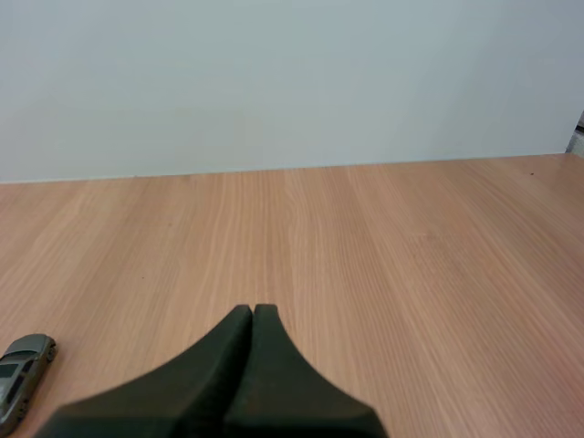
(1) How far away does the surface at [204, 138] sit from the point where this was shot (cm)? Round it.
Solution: 46
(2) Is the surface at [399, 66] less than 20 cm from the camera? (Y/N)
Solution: N
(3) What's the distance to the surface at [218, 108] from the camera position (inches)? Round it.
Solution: 17
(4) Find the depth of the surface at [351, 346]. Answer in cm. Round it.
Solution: 25
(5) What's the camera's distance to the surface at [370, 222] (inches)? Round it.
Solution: 15
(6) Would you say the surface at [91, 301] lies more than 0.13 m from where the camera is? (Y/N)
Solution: Y
